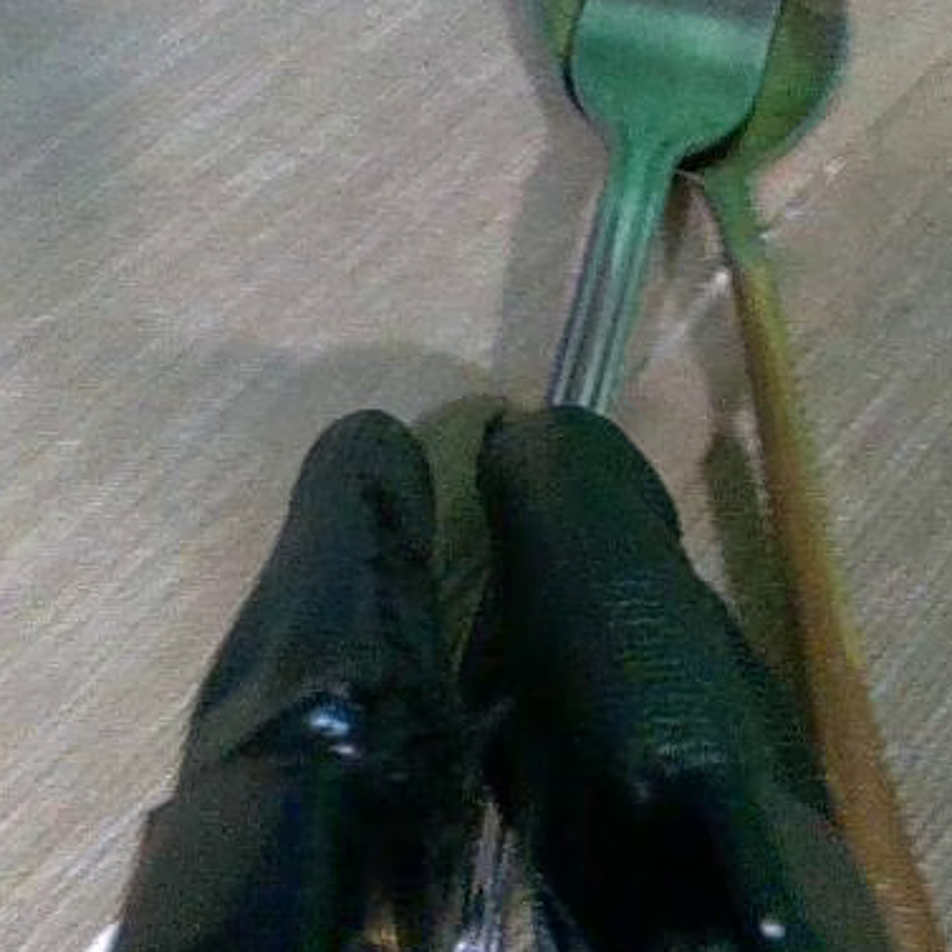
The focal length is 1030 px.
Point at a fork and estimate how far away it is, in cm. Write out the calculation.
Location: (680, 6)
Edges: (573, 43), (756, 93)
Size in the image = √((756 − 573)² + (93 − 43)²) = 190 px
Actual size ≈ 2.3 cm
Depth = focal length × actual size ÷ size in the image = 1030 × 2.3 ÷ 190 = 12.5 cm
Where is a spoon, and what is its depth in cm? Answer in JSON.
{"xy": [811, 36], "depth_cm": 12.8}
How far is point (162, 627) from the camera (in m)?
0.105
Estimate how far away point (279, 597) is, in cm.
7.5
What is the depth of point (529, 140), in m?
0.129
